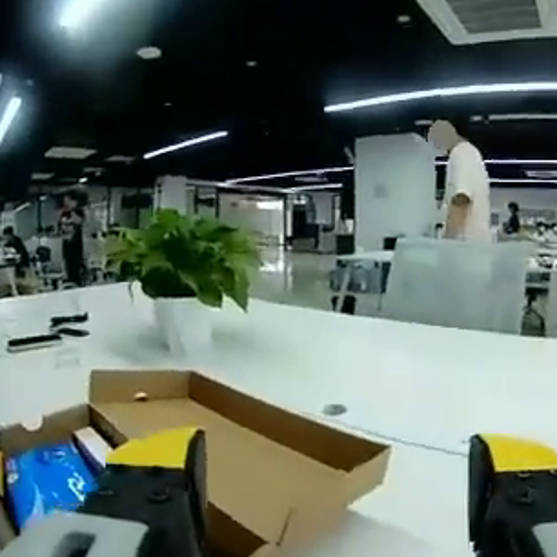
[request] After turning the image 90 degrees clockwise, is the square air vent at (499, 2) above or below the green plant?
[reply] below
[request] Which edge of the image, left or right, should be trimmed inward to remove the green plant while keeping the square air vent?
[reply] left
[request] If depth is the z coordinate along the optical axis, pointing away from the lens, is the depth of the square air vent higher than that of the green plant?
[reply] yes
